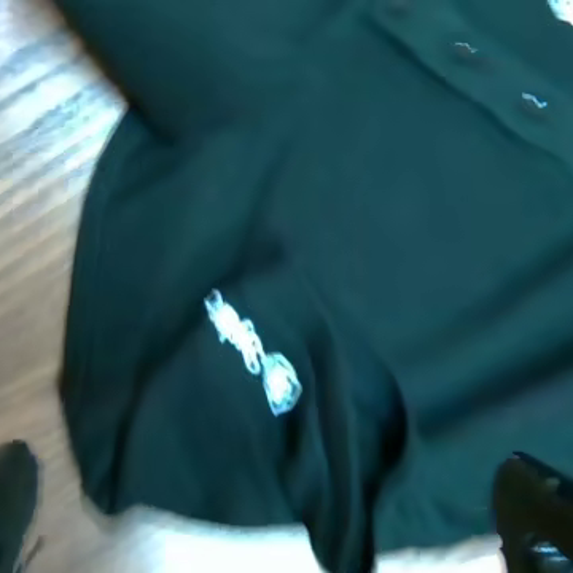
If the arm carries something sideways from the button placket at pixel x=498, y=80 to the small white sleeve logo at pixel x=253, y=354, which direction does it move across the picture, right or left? left
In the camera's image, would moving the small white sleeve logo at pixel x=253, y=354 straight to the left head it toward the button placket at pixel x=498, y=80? no
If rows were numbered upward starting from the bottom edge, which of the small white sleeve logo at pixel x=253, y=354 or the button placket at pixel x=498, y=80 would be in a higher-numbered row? the button placket
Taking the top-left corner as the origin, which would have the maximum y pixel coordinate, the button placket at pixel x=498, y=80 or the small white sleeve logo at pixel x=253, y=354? the small white sleeve logo
